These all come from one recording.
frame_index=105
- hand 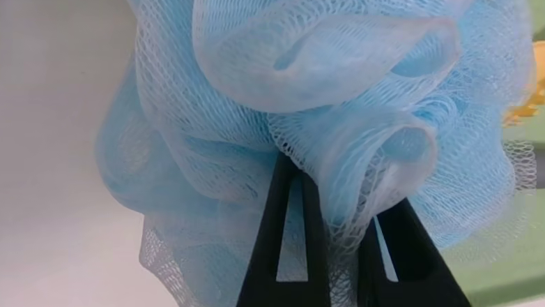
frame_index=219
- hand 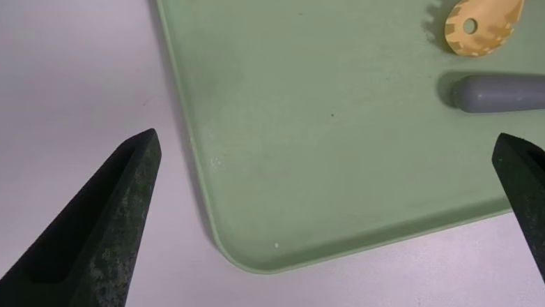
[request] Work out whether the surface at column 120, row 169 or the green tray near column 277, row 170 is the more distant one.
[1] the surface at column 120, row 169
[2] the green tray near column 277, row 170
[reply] 2
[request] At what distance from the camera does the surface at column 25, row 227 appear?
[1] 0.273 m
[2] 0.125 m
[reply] 1
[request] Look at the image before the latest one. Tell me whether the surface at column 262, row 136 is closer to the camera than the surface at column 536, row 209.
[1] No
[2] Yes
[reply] 2
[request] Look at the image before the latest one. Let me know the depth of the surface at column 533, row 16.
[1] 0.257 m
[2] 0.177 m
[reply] 1
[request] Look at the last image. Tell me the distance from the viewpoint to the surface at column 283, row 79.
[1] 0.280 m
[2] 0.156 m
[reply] 1
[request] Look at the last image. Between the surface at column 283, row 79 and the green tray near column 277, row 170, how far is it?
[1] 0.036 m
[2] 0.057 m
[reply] 2
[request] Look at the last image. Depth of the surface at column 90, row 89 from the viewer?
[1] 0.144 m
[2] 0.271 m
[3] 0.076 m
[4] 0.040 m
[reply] 2
